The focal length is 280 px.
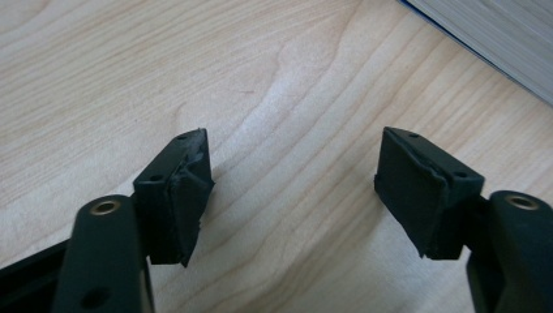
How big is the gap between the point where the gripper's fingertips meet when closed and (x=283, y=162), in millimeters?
7

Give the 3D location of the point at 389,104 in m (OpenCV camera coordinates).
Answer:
(0.050, -0.023, 0.124)

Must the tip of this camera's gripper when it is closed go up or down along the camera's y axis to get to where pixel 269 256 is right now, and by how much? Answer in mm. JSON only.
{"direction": "down", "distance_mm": 33}

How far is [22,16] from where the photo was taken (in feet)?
0.450

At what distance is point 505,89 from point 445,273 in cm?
9.1

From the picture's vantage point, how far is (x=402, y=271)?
0.099 meters

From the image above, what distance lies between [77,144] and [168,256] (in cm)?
7.3

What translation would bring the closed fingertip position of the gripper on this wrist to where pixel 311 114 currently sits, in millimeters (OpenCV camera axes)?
(5, -20, 10)

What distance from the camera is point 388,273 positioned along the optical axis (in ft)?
0.324

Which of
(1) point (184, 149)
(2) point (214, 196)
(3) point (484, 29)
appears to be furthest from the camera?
(3) point (484, 29)

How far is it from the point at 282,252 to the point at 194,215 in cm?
3.6

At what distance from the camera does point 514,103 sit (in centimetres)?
12.7

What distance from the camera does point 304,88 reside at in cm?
12.6

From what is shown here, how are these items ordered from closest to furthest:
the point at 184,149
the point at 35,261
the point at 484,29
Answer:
the point at 35,261 < the point at 184,149 < the point at 484,29

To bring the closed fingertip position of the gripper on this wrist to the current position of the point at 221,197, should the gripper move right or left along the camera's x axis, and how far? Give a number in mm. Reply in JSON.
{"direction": "left", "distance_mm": 31}

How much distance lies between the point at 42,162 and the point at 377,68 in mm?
147

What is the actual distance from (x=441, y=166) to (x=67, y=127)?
0.136 meters

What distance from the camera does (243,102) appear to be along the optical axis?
122mm

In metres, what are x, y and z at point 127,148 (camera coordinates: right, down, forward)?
(-0.060, -0.004, 0.113)

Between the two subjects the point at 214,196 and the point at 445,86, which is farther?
the point at 445,86

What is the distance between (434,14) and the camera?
142 mm

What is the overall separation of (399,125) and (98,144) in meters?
0.125

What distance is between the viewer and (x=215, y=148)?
0.114 meters

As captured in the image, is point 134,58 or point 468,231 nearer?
point 468,231

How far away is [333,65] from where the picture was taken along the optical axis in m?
0.131

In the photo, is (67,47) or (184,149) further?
(67,47)

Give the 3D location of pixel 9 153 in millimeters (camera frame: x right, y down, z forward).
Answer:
(-105, -1, 111)
